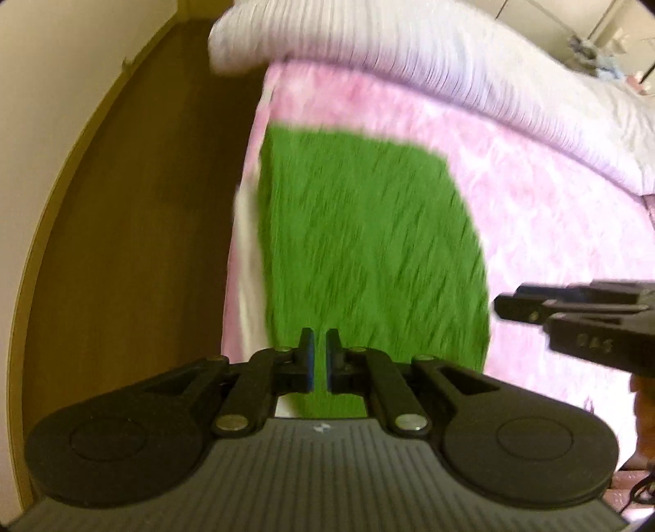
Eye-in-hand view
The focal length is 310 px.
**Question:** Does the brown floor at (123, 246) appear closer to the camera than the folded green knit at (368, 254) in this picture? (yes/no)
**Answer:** No.

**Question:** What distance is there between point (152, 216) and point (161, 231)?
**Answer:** 2.9 inches.

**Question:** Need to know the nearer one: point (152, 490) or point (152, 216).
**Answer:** Point (152, 490).

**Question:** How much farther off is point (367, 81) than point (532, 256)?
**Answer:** 2.7 inches.

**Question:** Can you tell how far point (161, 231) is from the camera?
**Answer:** 36.3 inches.

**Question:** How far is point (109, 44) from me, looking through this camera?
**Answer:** 33.7 inches.

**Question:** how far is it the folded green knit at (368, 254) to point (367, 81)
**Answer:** 15.5 inches.

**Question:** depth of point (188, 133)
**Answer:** 42.4 inches.

